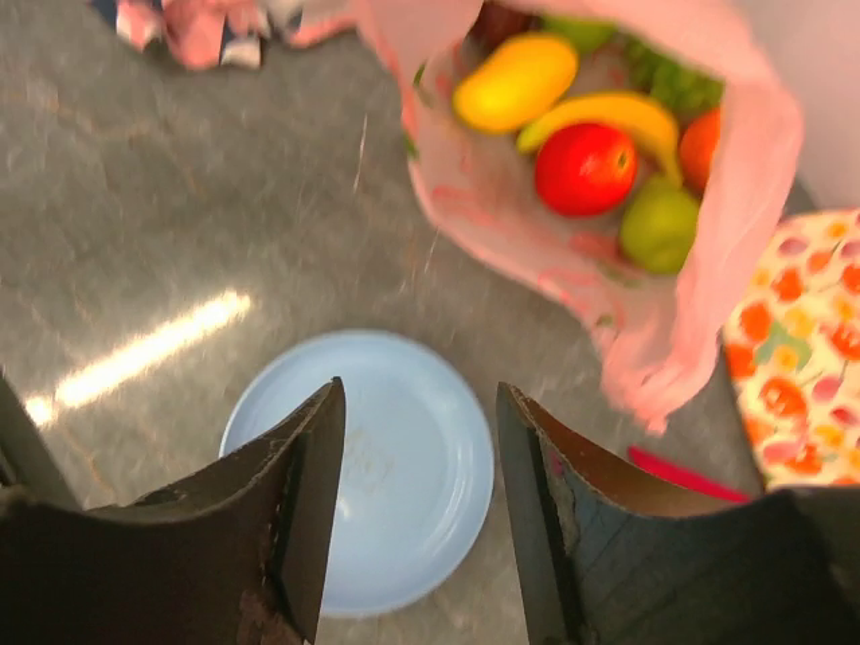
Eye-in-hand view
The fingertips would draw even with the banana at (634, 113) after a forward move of 35.8 cm.
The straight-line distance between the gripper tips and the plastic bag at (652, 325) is 23.7 cm.
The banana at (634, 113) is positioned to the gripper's right.
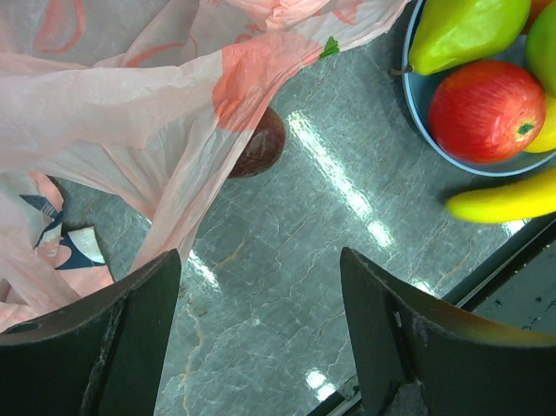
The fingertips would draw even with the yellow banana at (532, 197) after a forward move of 13.1 cm.
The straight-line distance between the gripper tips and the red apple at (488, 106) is 22.2 cm.
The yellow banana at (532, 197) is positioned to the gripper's right.
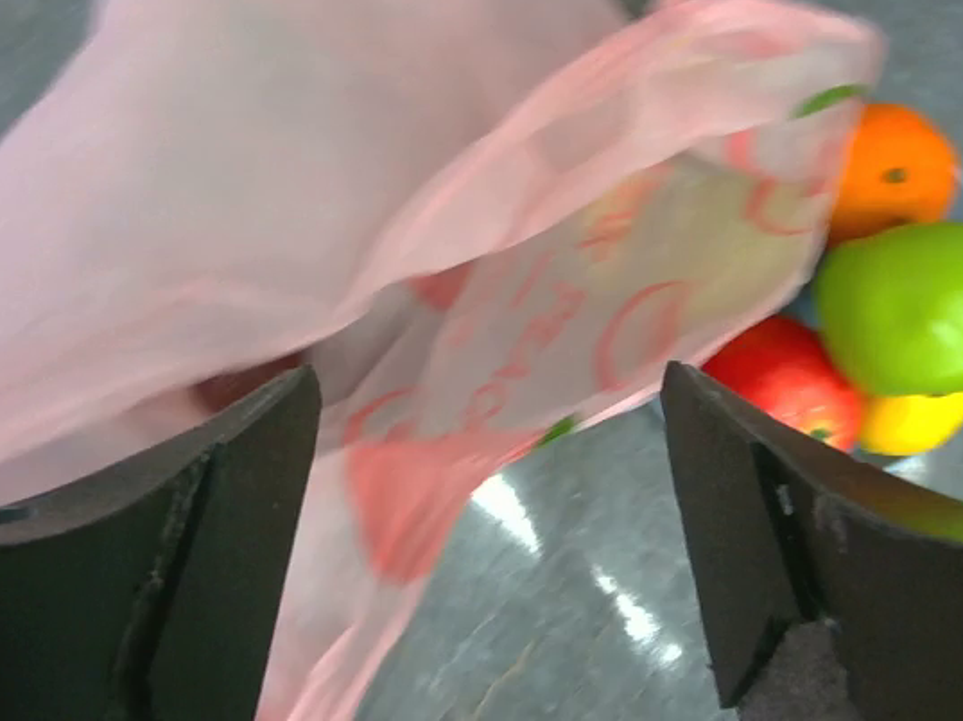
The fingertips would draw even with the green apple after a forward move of 8.8 cm.
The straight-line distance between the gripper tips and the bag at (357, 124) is 15.2 cm.
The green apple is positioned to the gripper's right.
